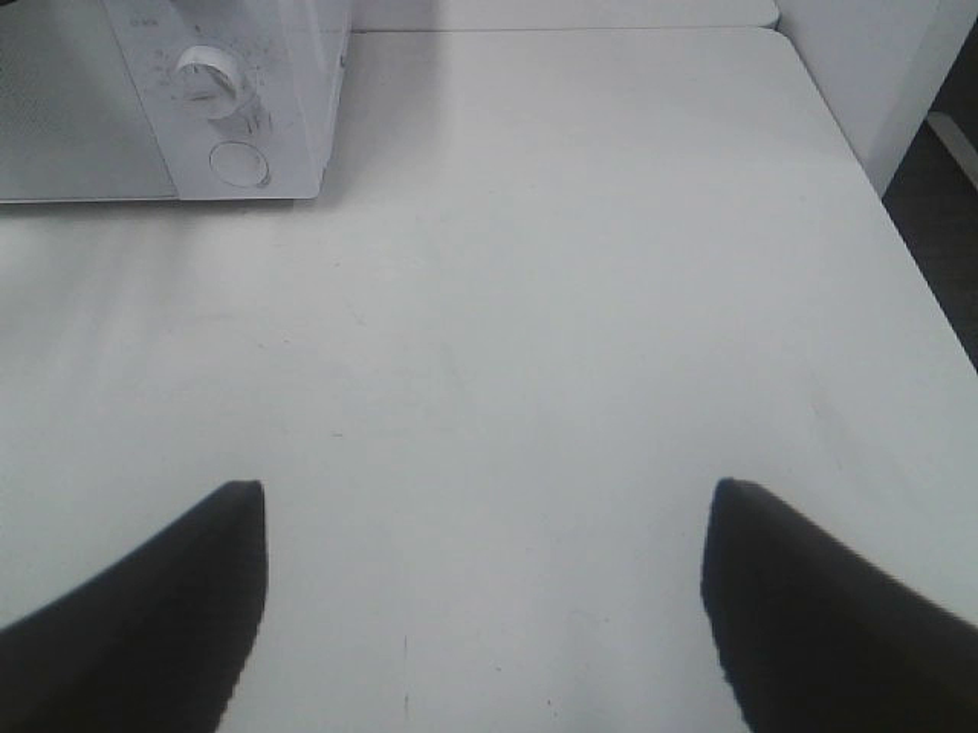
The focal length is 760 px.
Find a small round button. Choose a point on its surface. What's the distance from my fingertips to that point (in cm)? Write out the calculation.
Where the fingertips would meet: at (490, 535), depth ≈ 12.0 cm
Small round button: at (239, 164), depth ≈ 48.9 cm
Forward = object depth - fingertip depth = 48.9 - 12.0 = 36.9 cm
Right of the fingertips ≈ -15.9 cm
Down from the fingertips ≈ -14.2 cm
Straight-line distance = √(forward² + right² + down²) = √(36.9² + (-15.9)² + (-14.2)²) = 42.6 cm
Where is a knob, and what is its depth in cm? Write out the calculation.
Pixel: (208, 75)
Edge pixels: (180, 94), (242, 67)
Size in the image = √((242 - 180)² + (94 - 67)²) = 68 px
Actual size ≈ 3.7 cm
Distance from the camera = focal length · actual size / size in the image = 760 · 3.7 / 68 = 41.4 cm
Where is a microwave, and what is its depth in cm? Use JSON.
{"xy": [185, 100], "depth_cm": 43.3}
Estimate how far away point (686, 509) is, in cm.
38.6
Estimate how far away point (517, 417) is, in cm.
42.1
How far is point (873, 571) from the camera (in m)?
0.09
